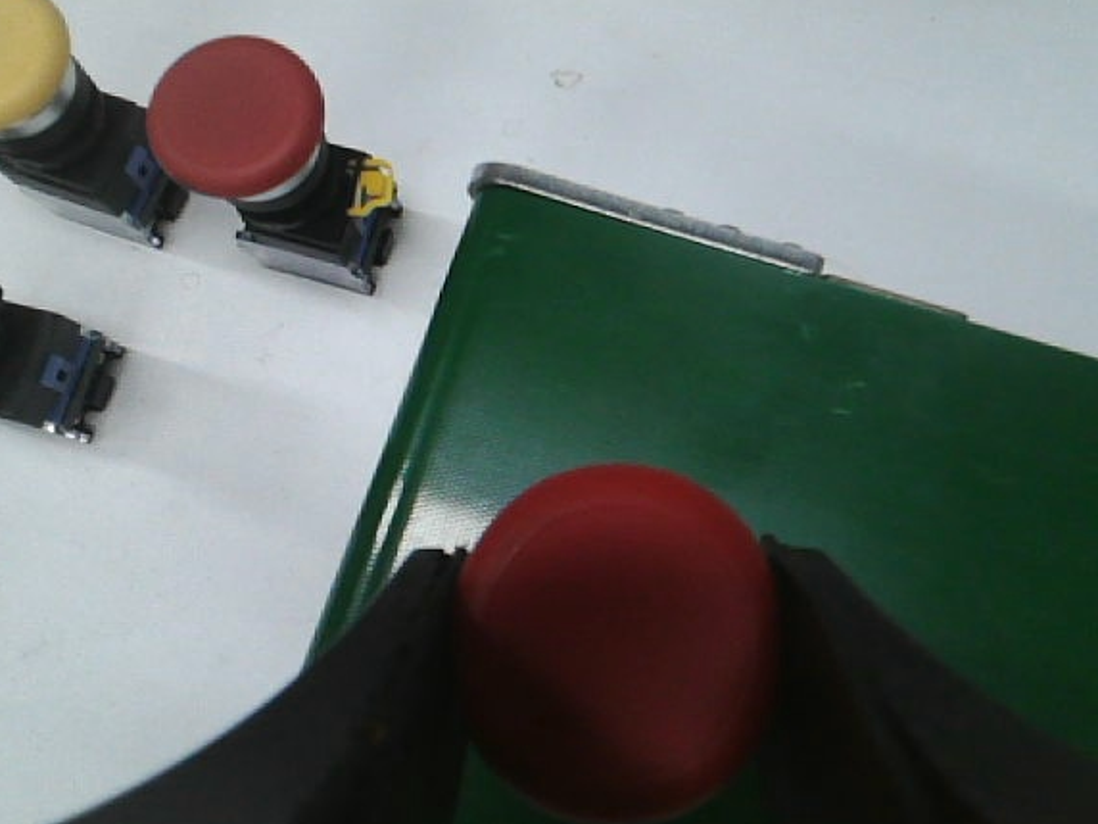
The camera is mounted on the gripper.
The width across the red button at pixel (237, 106) works out to 1.5 inches.
The camera sees the red button at pixel (237, 106) at a depth of 8.1 inches.
